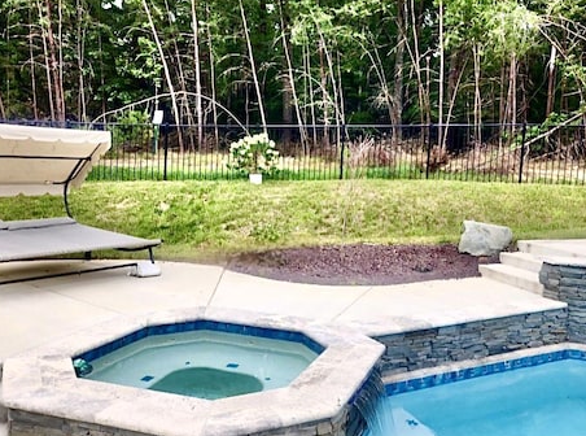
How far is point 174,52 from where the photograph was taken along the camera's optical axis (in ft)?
52.8

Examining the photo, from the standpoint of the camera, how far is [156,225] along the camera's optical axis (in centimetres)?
757

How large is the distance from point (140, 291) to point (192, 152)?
7646 millimetres

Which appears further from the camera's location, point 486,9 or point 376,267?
point 486,9

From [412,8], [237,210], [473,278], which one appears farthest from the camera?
[412,8]

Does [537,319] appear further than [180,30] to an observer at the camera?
No

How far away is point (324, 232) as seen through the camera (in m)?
7.61

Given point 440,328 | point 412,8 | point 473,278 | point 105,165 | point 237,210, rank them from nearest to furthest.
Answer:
point 440,328, point 473,278, point 237,210, point 105,165, point 412,8

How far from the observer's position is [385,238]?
287 inches

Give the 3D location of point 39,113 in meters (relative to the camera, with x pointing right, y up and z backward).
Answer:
(-7.84, 3.23, -17.23)

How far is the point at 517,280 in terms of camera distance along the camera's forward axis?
5240mm

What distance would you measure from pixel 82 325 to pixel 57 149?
241 centimetres

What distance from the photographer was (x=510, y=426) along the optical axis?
3525 mm

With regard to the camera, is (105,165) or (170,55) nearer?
(105,165)

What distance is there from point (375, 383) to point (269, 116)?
16.7 meters

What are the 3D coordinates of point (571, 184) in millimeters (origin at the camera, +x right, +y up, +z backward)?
(4998, 594, -9467)

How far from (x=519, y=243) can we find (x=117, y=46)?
1473 centimetres

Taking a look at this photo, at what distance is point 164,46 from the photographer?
50.6 feet

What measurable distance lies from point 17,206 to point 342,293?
5.16 metres

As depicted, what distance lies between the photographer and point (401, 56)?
49.5 feet

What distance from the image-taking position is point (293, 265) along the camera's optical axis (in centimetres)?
615

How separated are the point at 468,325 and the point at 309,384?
1937 millimetres

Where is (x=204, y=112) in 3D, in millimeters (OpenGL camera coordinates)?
(-2424, 2895, -15019)
